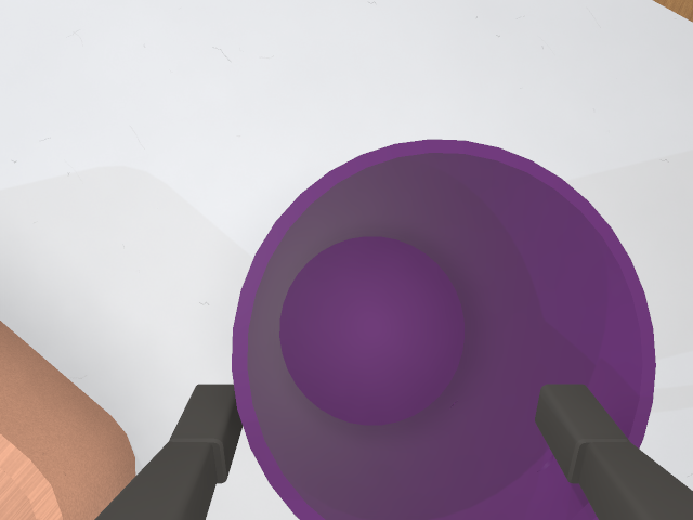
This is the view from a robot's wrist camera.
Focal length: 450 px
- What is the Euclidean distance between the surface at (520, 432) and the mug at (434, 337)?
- The surface at (520, 432) and the mug at (434, 337) sit about 74 millimetres from each other.
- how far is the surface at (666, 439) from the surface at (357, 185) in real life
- Going straight from the surface at (357, 185) to the surface at (666, 439) covers 203 millimetres.
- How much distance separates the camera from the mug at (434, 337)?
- The range from the camera to the mug at (434, 337) is 199 millimetres.
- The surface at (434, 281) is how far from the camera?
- The distance between the camera and the surface at (434, 281) comes out to 202 millimetres.
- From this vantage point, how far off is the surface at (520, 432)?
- Looking through the camera, the surface at (520, 432) is about 127 millimetres away.
